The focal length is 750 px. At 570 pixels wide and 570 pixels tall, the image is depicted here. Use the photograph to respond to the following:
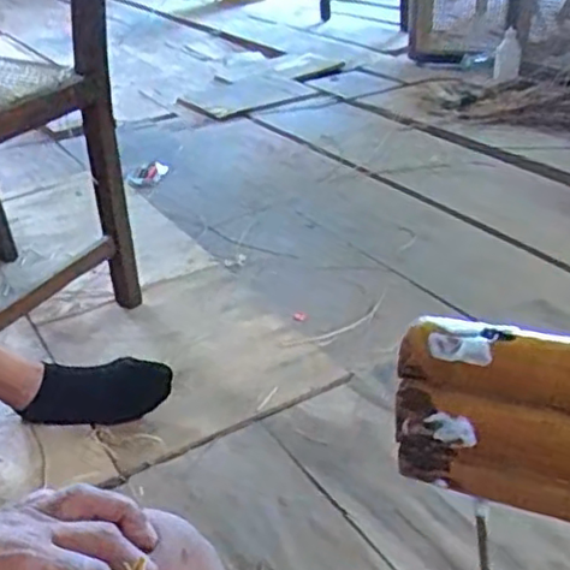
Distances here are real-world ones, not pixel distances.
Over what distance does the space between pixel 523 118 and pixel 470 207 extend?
0.564 meters

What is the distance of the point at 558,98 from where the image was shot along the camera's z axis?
2206 mm

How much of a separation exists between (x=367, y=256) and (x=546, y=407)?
4.276 feet

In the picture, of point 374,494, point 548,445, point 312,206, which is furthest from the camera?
point 312,206

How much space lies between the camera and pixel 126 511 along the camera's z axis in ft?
1.171

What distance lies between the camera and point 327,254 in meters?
1.583

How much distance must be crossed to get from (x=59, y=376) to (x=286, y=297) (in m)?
0.487

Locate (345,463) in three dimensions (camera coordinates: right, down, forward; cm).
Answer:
(8.1, 24.4, 102.8)

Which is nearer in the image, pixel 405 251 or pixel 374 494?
pixel 374 494

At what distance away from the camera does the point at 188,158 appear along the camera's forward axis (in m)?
2.085

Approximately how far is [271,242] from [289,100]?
0.996 m

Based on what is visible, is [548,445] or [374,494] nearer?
[548,445]

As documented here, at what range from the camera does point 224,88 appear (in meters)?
2.889

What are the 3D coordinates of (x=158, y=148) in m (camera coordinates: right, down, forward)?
(-0.372, -0.397, 2.177)

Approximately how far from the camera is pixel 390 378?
3.862 feet

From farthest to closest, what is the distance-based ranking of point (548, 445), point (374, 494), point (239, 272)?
point (239, 272), point (374, 494), point (548, 445)

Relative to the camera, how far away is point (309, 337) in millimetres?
1310

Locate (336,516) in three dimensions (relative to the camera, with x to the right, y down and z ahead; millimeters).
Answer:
(64, 296, 960)

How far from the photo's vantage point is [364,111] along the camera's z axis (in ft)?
7.963

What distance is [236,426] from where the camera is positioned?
112.7cm

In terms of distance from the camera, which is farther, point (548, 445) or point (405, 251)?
point (405, 251)

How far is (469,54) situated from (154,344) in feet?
5.979

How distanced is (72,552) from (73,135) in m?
2.040
